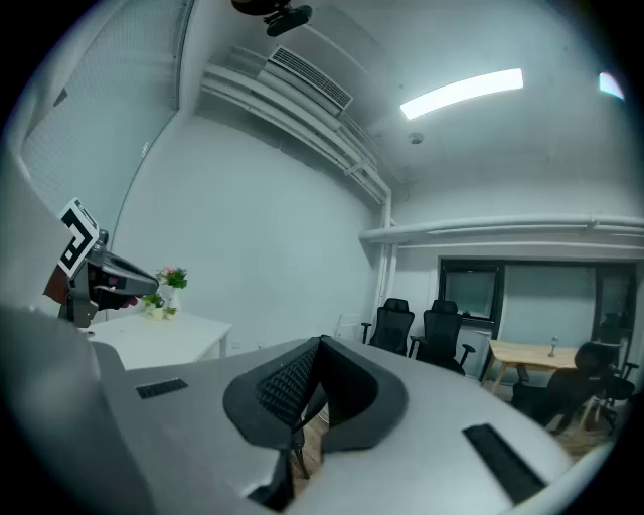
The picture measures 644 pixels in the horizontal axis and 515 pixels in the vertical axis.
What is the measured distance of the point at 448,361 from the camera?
1.341m

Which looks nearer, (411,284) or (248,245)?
(248,245)

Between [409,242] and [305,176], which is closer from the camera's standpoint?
[305,176]

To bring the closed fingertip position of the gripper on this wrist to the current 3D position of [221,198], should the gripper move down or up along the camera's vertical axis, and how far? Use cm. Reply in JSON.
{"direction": "up", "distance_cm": 68.0}

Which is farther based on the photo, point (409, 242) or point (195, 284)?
point (409, 242)

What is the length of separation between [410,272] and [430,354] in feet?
4.272

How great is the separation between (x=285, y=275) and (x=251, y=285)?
0.404 metres

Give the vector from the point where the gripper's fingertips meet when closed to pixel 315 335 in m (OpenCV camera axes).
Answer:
(-0.112, 0.974, 1.906)

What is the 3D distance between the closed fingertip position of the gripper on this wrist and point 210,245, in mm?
1547

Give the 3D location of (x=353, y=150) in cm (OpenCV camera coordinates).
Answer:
(37.9, -143.0, 165.8)

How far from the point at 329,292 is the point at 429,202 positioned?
2.176 m

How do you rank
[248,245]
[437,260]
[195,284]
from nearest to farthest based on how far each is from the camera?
1. [195,284]
2. [248,245]
3. [437,260]

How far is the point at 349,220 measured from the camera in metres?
2.434

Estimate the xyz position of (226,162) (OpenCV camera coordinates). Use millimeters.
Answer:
(-1006, -1039, 1248)

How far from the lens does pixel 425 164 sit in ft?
6.911

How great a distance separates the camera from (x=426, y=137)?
158.9cm

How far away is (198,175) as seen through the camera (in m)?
1.093

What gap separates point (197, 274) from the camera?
114.9 centimetres

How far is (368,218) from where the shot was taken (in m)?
2.806

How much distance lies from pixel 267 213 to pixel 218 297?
0.997 metres

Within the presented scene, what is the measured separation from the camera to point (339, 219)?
228.2 centimetres

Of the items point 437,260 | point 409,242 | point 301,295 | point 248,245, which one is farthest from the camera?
point 409,242

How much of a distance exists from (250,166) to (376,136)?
1912 millimetres

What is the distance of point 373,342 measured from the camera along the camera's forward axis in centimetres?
193.0

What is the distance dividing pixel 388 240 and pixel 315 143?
1803 millimetres

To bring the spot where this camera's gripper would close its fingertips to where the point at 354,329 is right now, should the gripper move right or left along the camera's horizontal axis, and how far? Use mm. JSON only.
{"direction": "right", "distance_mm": 406}

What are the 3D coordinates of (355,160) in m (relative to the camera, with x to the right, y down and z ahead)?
(0.428, -1.378, 1.800)
